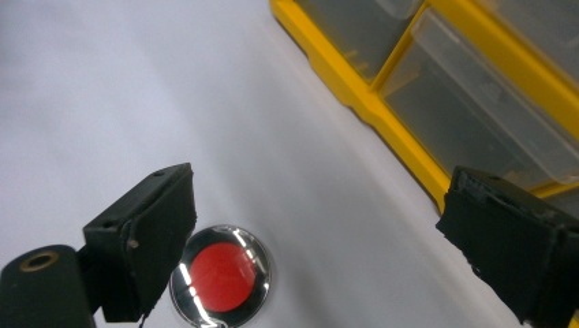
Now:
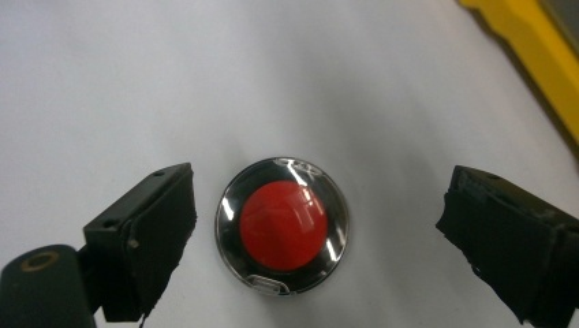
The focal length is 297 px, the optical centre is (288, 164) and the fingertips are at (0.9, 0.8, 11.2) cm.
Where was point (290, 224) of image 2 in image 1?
[226, 277]
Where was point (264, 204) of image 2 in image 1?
[207, 262]
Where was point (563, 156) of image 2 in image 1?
[424, 202]
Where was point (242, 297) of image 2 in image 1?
out of view
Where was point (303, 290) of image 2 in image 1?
[238, 325]
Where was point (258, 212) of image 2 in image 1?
[203, 269]
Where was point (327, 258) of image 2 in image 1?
[255, 300]
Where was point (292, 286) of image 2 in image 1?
[230, 322]
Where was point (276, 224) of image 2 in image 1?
[216, 277]
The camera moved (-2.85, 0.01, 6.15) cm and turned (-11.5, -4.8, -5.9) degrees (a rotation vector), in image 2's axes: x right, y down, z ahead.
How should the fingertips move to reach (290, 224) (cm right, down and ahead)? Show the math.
Same point in image 1: (226, 277)
Lens distortion: small
Corrected for the turn = (226, 277) rotated by (11.5, 4.8, 5.9) degrees = (247, 207)
Disparity in x = 247 − 290 = -43 px
Pixels from centre = 247 − 288 = -41 px
Depth = (focal length × move right − pixels from centre × move ahead) / disparity = (297 × (-2.85) − (-41) × 6.15) / (-43) = (-846.45 − (-252.15)) / (-43) = -594.3 / (-43) = 13.8 cm
Right of the camera = (x − centre x) × depth / focal length = (290 − 288) × 13.8 / 297 = 0.1 cm
Down from the camera = (y − centre y) × depth / focal length = (224 − 164) × 13.8 / 297 = 2.8 cm
Offset = (right, down, depth) − fingertips = (0.1, 2.8, 13.8) − (0.9, 0.8, 11.2) = (-0.8, 2.0, 2.6) cm
Between the fingers? no
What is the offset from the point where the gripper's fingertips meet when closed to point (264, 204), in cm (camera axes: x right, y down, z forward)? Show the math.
Same point in image 1: (207, 262)
Lens distortion: small
Corrected for the turn = (207, 262) rotated by (11.5, 4.8, 5.9) degrees = (230, 191)
Disparity in x = 230 − 264 = -34 px
Pixels from centre = 230 − 288 = -58 px
Depth = (focal length × move right − pixels from centre × move ahead) / disparity = (297 × (-2.85) − (-58) × 6.15) / (-34) = (-846.45 − (-356.7)) / (-34) = -489.75 / (-34) = 14.4 cm
Right of the camera = (x − centre x) × depth / focal length = (264 − 288) × 14.4 / 297 = -1.2 cm
Down from the camera = (y − centre y) × depth / focal length = (204 − 164) × 14.4 / 297 = 1.9 cm
Offset = (right, down, depth) − fingertips = (-1.2, 1.9, 14.4) − (0.9, 0.8, 11.2) = (-2.1, 1.1, 3.2) cm
Between the fingers? no
